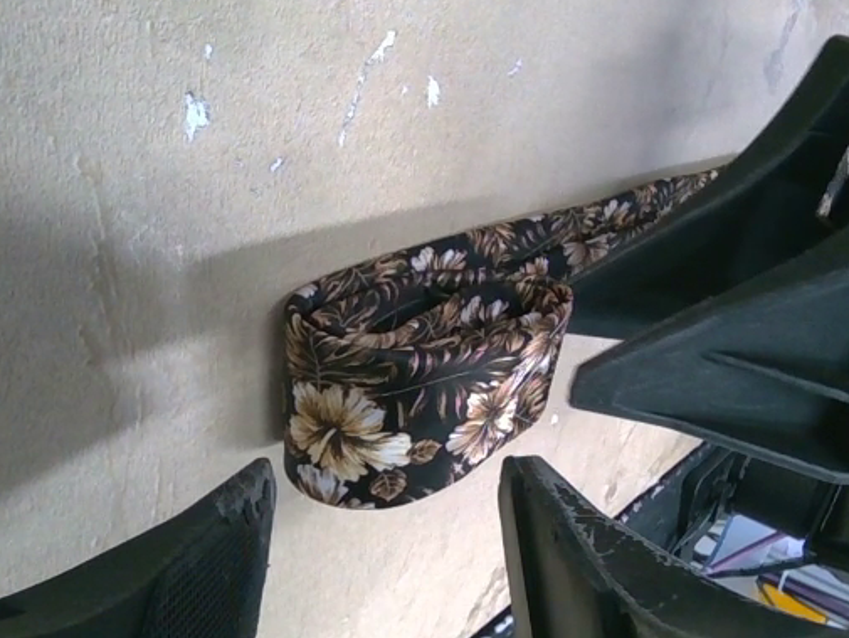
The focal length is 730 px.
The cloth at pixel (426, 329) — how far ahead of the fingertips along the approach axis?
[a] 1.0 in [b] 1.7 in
[b]
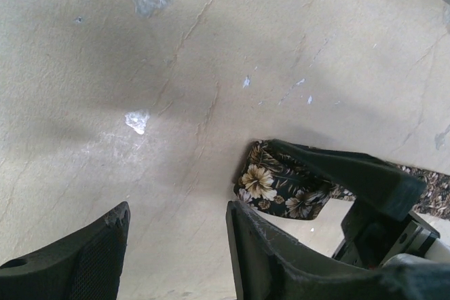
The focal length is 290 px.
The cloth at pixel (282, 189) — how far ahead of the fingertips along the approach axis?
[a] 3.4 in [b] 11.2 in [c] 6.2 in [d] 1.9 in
[d]
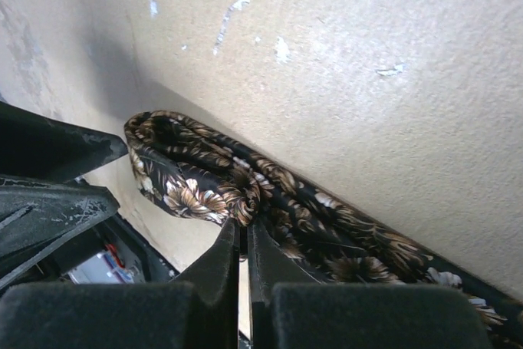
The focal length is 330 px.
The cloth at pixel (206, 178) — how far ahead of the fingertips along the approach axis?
0.4 in.
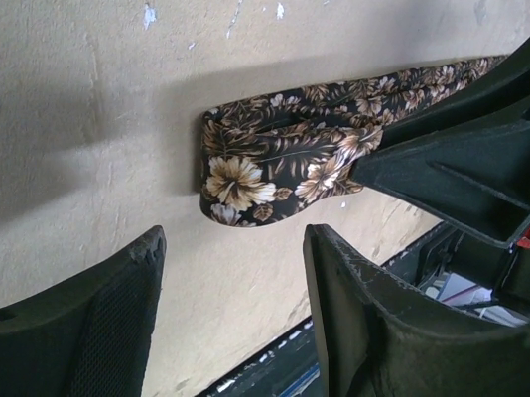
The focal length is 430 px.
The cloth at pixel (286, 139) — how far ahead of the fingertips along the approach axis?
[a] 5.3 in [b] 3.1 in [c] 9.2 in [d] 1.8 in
[d]
